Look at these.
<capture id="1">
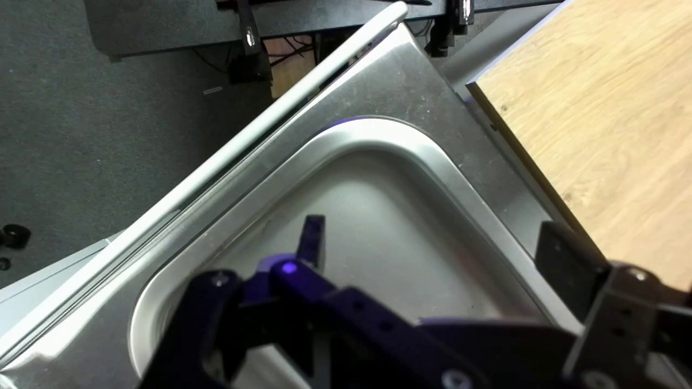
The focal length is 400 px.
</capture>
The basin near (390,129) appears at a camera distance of 417 mm.
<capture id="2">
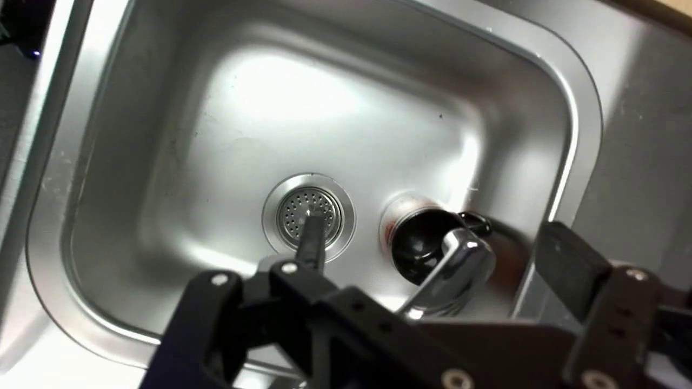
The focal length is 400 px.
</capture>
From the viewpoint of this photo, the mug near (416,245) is 430 mm away.
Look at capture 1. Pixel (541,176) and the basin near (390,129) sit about 181 mm from each other.
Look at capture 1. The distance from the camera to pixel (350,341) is 84 mm.
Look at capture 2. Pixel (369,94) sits 512 mm from the camera.
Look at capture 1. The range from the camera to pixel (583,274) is 127 mm.
